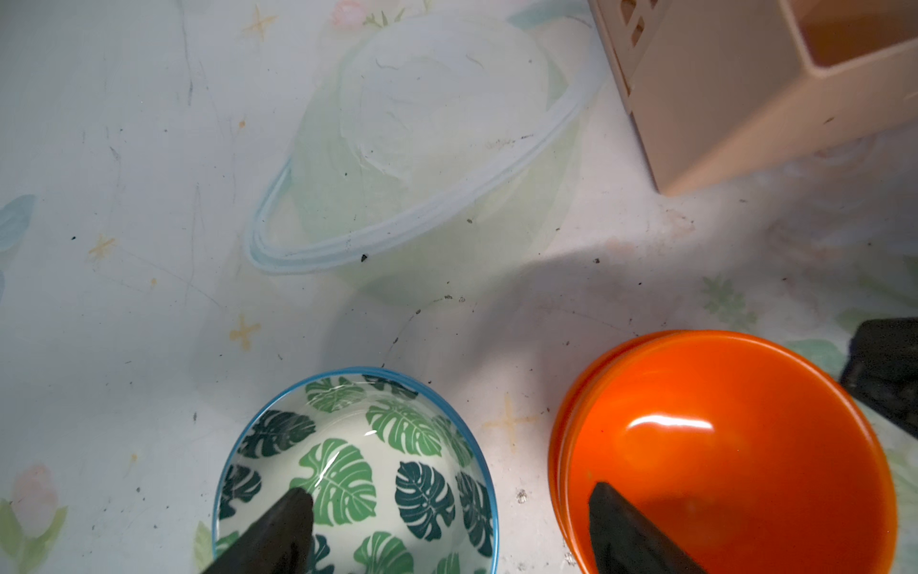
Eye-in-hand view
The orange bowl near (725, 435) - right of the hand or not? yes
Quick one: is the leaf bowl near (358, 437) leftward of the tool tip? yes
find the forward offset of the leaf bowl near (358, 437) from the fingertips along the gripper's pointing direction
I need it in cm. 6.5
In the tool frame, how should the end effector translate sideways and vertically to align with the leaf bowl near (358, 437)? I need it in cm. left by 5.1; down by 5.4
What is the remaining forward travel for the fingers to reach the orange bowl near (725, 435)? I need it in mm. 46
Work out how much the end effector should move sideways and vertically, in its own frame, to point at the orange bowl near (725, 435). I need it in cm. right by 13.0; down by 3.2
